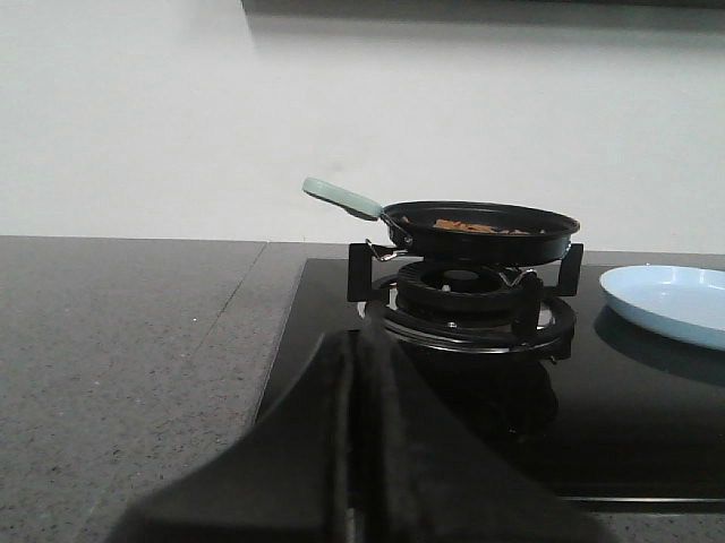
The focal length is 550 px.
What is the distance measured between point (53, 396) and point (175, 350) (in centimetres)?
8.6

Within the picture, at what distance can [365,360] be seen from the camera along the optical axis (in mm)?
106

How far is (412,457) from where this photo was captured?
0.068m

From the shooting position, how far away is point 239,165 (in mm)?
720

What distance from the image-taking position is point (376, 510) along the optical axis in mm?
71

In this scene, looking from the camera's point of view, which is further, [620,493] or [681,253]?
[681,253]

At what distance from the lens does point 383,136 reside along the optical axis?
716 millimetres

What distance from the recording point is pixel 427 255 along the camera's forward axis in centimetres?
42.6

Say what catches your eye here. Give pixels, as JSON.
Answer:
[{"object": "meat", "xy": [476, 226]}]

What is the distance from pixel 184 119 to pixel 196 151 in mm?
41

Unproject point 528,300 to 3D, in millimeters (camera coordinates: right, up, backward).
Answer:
(116, -38, -390)

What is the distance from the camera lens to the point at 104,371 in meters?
0.376

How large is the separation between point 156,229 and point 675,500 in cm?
65.2

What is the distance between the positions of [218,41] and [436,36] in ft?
0.874

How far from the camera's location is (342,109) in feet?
2.313

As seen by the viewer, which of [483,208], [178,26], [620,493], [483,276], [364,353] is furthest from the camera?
[178,26]

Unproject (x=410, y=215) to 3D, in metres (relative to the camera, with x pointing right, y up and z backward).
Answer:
(0.045, 0.030, -0.533)

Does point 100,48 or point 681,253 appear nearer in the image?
point 100,48
